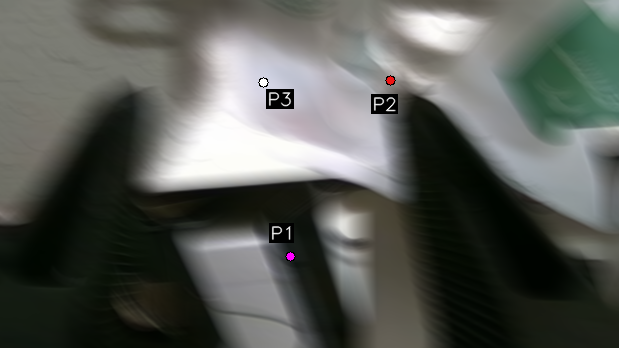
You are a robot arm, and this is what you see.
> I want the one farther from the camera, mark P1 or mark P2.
Mark P1.
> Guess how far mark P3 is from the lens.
194 millimetres.
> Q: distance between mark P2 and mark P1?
186 millimetres.
